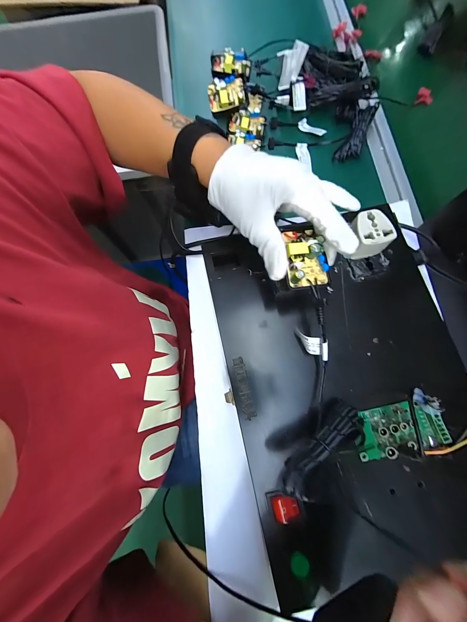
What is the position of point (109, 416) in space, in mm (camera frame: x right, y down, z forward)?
(-107, 91, 209)

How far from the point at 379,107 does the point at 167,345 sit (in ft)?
1.558

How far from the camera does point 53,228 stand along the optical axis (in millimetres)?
206

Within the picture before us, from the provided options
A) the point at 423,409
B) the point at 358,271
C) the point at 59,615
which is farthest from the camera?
the point at 358,271

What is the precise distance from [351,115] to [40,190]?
0.440 metres

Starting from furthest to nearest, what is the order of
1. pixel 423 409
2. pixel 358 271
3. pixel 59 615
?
1. pixel 358 271
2. pixel 423 409
3. pixel 59 615

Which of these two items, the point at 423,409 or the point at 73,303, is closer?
the point at 73,303

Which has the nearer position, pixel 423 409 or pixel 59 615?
pixel 59 615

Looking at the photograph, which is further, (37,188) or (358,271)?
(358,271)

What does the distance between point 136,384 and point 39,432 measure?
0.085 m

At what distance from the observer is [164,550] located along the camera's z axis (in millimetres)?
279

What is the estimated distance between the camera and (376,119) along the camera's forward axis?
383mm

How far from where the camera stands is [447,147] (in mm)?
467

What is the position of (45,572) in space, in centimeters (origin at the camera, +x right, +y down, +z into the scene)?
(-11.5, 16.0, 14.8)

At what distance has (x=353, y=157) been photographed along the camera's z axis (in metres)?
0.361

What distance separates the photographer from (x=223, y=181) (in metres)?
0.204

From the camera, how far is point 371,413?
9.04 inches

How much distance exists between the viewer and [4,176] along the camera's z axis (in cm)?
16.4

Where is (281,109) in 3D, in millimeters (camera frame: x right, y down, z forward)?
(76, -318, 382)

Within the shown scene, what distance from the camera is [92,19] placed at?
51.0 cm

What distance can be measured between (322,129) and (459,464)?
45.0 cm

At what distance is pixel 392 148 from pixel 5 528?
586 millimetres

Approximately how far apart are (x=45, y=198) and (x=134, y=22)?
2.015 ft
